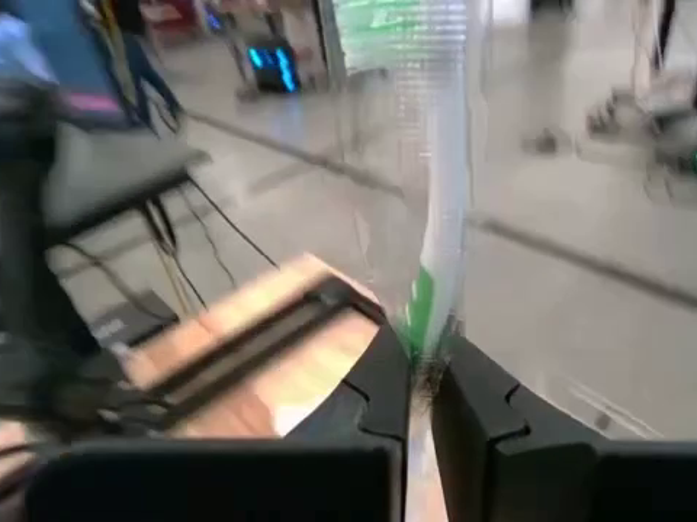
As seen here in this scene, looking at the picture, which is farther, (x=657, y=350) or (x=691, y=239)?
(x=691, y=239)

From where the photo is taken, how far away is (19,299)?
18.41 inches

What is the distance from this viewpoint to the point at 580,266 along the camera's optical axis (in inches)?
75.85

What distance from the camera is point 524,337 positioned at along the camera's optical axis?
165.7 cm

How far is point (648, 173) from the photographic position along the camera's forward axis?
2.42 meters

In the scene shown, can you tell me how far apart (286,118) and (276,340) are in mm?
3594

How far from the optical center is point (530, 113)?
129.45 inches

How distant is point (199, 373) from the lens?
63.4cm

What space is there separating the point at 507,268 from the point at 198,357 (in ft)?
5.25

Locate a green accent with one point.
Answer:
[421,308]

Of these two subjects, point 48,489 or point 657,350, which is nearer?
point 48,489

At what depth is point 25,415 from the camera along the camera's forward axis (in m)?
0.48

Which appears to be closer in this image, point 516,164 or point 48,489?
point 48,489

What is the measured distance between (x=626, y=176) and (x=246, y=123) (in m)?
2.93

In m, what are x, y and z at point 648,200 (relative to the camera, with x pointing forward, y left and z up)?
(2.227, -1.476, 0.297)

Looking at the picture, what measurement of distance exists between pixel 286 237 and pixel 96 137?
133.3cm

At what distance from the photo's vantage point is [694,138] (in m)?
2.65

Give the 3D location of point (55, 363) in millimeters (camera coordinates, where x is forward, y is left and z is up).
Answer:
(486, 294, -103)
